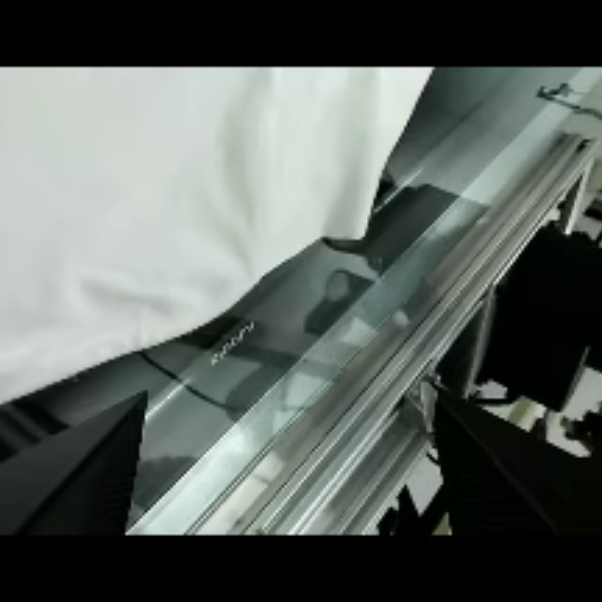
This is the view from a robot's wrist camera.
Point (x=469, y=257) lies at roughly 0.484 m from the camera.
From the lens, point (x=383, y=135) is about 0.279 m away.
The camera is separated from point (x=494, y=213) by 0.501 m.
